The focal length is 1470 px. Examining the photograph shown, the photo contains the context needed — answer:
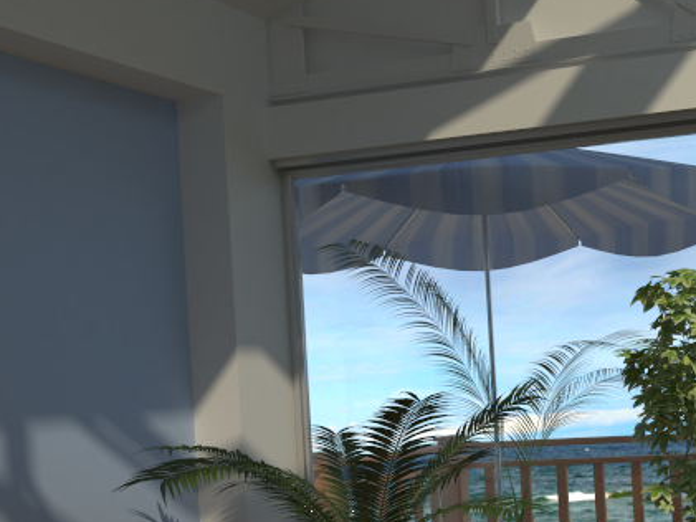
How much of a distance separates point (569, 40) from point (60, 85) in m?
1.78

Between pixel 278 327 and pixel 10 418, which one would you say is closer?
pixel 10 418

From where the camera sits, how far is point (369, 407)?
5717mm

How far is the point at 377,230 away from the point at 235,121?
0.67 meters

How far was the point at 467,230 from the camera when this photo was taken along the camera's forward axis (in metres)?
5.57

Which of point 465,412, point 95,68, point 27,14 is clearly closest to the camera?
point 27,14

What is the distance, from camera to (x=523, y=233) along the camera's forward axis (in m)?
5.47

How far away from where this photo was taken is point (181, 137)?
5.67 metres

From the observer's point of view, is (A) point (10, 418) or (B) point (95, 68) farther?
(B) point (95, 68)

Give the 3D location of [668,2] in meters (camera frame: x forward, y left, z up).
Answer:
(5.25, -1.15, 0.93)

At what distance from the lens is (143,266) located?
5.39 m

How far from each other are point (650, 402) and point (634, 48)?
1.38 meters

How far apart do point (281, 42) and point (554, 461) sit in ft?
6.42

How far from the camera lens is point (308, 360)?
5.85m

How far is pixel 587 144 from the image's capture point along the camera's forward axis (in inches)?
211

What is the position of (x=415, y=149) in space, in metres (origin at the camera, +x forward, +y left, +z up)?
(5.60, -0.26, 0.42)

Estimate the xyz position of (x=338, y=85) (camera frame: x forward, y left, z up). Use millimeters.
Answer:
(5777, 31, 673)

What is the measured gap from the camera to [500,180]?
18.1 ft

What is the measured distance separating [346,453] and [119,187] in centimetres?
123

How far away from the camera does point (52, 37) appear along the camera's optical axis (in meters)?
4.74

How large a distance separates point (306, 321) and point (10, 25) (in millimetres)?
1790

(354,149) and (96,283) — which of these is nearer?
(96,283)

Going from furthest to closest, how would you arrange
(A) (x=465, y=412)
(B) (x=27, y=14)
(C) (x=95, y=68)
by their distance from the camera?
(A) (x=465, y=412) → (C) (x=95, y=68) → (B) (x=27, y=14)
